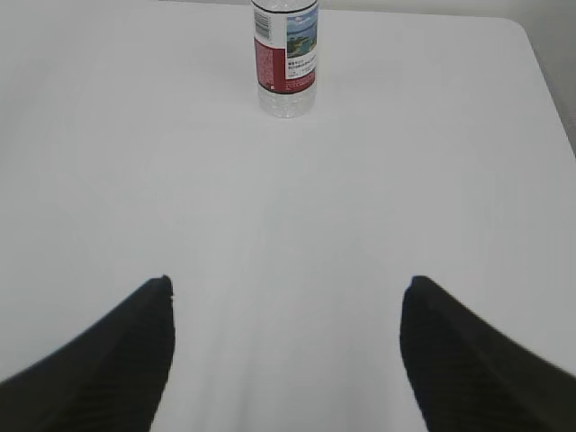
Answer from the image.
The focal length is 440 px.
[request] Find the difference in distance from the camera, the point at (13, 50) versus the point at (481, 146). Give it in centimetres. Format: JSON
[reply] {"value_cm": 9.7}
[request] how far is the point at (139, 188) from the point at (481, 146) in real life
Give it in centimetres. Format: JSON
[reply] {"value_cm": 34.7}
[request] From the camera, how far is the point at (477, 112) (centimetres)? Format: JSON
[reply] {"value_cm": 49.0}
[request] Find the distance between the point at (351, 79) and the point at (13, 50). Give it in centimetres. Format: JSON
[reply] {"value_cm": 42.3}
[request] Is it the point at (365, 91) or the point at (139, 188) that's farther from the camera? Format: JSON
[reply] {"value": "point at (365, 91)"}
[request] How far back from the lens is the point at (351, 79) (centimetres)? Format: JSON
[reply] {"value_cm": 52.5}
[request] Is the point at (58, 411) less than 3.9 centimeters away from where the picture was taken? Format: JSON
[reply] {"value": false}
